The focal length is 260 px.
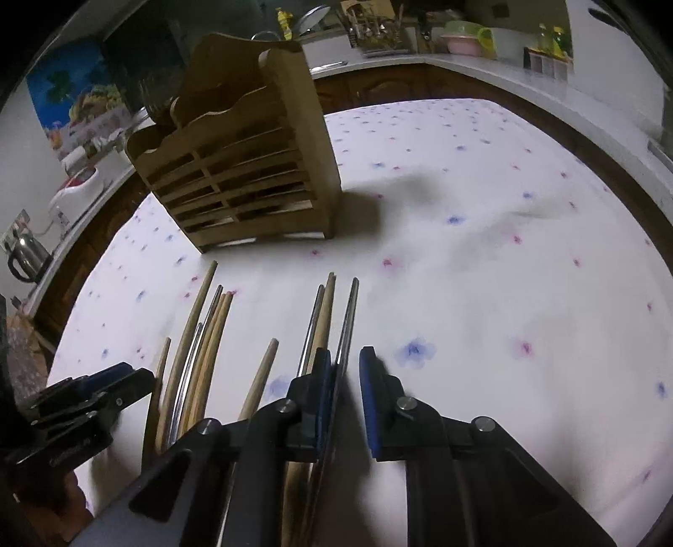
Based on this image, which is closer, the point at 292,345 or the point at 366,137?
the point at 292,345

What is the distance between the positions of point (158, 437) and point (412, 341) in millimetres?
175

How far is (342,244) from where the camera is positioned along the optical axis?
182 mm

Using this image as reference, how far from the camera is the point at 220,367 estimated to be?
5.69 inches

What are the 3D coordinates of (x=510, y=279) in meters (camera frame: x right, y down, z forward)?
(0.099, -0.005, 0.130)

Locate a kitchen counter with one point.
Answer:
(463,64)

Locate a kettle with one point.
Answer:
(26,253)

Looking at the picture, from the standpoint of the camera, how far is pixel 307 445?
0.202 ft

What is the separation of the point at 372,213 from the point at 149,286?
24.0 cm

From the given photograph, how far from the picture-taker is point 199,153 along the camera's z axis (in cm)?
13.9

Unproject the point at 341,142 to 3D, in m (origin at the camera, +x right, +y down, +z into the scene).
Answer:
(-0.001, -0.193, 0.303)

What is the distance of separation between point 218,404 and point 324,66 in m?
1.652

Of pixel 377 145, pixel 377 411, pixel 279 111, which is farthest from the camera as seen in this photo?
pixel 377 145

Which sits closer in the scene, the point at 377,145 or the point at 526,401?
the point at 526,401

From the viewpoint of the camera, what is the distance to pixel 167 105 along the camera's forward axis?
15.0 centimetres

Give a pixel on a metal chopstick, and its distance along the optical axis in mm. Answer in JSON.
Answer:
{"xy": [352, 312], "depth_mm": 146}

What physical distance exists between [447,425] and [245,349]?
123 millimetres

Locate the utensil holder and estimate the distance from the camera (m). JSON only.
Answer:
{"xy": [245, 186], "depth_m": 0.161}

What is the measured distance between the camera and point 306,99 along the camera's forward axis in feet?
0.449

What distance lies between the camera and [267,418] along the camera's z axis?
0.226 ft

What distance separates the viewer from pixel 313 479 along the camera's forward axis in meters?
0.096
